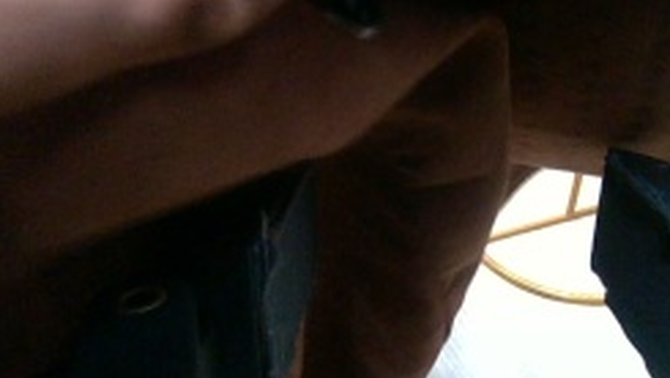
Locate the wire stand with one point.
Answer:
(545, 225)

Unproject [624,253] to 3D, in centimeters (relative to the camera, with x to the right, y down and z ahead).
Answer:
(4.3, 1.0, 8.4)

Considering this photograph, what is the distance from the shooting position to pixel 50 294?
0.257 feet

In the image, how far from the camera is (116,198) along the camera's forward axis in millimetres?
71

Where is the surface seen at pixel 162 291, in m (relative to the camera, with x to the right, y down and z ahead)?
(-0.019, 0.011, 0.068)

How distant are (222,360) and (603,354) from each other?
0.307 metres

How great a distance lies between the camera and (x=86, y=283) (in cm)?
8.0

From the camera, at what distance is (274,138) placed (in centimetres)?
7.6

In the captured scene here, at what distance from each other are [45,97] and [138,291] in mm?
23

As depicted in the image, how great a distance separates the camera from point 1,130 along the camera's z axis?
0.255ft

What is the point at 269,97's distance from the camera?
0.073m

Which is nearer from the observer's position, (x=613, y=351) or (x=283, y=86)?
(x=283, y=86)

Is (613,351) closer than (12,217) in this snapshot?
No

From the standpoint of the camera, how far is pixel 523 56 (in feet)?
0.315

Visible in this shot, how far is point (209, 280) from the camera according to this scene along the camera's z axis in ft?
0.237

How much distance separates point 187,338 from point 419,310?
0.285 ft

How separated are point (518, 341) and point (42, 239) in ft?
1.019

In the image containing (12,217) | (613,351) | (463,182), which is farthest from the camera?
(613,351)
